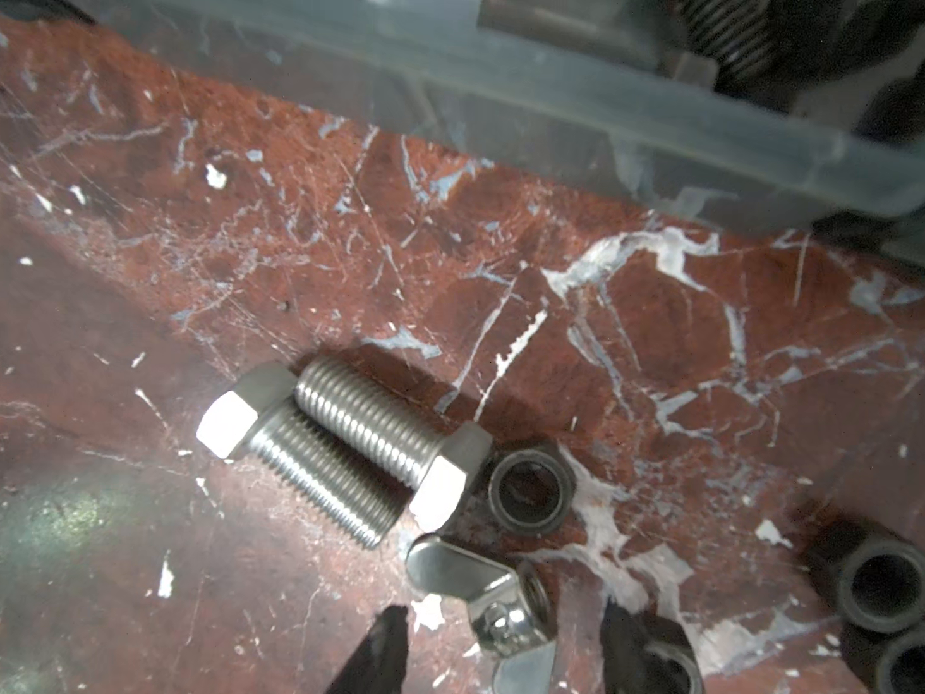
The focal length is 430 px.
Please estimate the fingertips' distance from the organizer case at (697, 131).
About 0.094 m
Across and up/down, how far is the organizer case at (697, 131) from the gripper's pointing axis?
0.029 m to the right, then 0.090 m up
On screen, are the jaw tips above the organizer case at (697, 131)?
No
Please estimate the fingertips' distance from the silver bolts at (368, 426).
About 0.051 m
